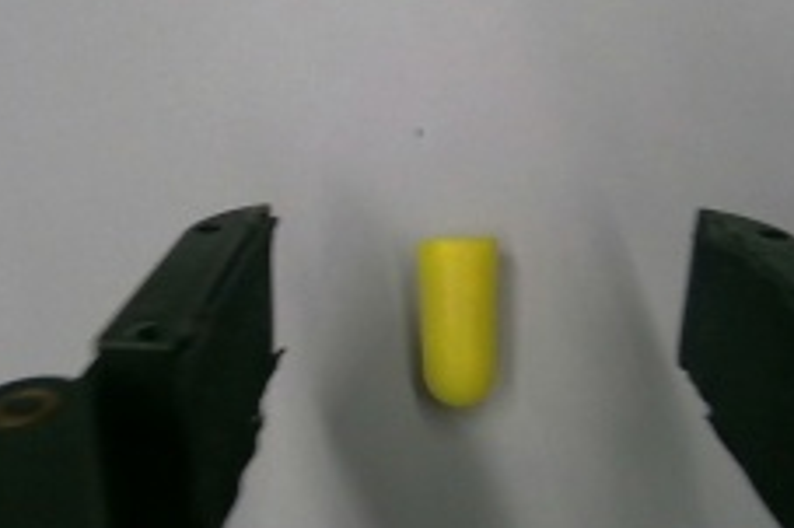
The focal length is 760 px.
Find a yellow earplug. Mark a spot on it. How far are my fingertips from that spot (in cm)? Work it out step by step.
Where the fingertips would meet: pixel (464, 246), depth ≈ 11.2 cm
Yellow earplug: pixel (459, 316), depth ≈ 11.1 cm
Forward = object depth - fingertip depth = 11.1 - 11.2 = -0.1 cm
Right of the fingertips ≈ -0.1 cm
Down from the fingertips ≈ 1.0 cm
Straight-line distance = √(forward² + right² + down²) = √((-0.1)² + (-0.1)² + 1.0²) = 1.0 cm
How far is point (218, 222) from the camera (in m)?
0.087
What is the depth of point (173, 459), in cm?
6.5
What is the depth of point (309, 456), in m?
0.118
